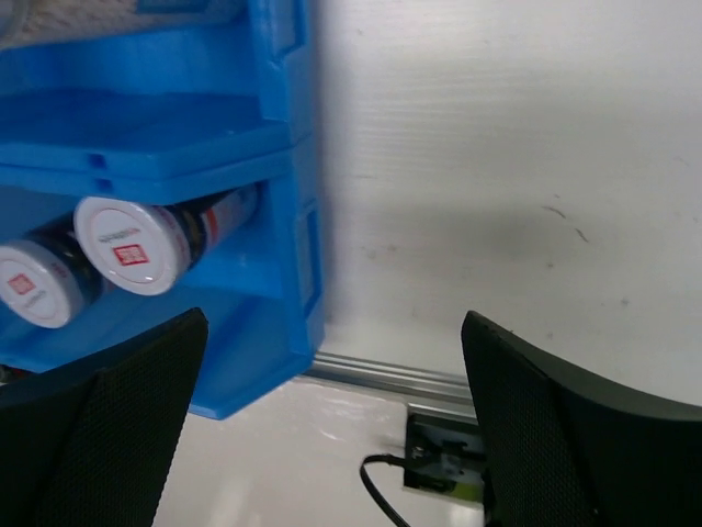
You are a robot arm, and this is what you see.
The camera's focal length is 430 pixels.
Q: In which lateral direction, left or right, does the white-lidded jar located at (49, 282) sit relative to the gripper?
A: Left.
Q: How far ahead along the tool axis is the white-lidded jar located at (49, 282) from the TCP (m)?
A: About 0.074 m.
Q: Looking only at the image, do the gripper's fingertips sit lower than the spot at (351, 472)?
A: No.
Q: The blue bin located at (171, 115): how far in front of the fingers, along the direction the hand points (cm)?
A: About 12.2 cm.
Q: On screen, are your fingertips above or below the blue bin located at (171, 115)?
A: Below.
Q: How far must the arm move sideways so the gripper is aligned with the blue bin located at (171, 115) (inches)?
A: Left by 3.5 in.
